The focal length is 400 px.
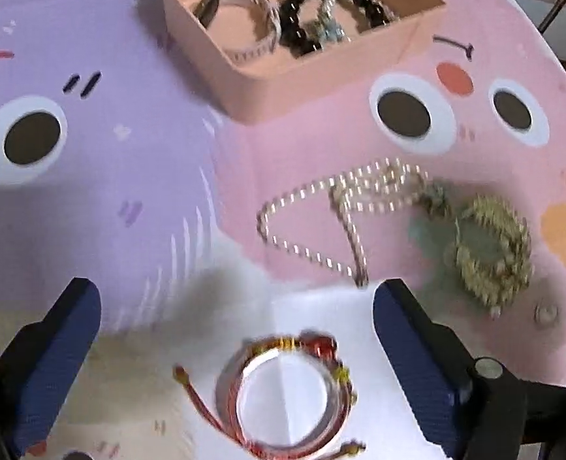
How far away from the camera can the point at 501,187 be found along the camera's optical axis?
0.253 m

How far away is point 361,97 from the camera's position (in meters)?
0.258

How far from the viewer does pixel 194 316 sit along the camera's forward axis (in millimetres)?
193

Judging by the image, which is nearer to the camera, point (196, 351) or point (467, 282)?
point (196, 351)

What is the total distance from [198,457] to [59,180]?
0.550 feet

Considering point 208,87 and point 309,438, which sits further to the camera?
point 208,87

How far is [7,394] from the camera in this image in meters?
0.061

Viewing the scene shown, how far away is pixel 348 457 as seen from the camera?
7.08 inches

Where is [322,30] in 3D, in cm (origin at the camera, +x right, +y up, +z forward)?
(3.1, 13.8, 25.6)

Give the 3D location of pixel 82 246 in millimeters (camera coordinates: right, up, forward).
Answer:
(-105, -11, 194)

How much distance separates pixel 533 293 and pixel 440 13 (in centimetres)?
20.2

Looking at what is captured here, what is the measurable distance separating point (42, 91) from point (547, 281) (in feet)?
1.198

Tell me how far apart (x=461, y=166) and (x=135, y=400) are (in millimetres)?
241

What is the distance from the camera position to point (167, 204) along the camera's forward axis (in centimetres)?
21.0

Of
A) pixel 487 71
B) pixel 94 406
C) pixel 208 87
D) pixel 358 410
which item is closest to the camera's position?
pixel 94 406

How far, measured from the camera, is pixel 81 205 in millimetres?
201

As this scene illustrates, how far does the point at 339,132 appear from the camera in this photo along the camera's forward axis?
244 millimetres
